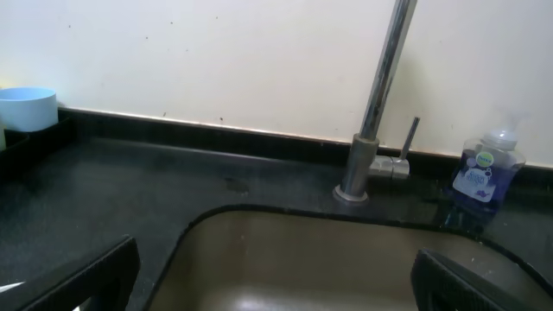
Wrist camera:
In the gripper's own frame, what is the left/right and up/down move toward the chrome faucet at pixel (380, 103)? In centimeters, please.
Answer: 13.3 right, 3.9 down
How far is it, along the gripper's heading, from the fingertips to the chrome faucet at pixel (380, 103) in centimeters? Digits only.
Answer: 29.2
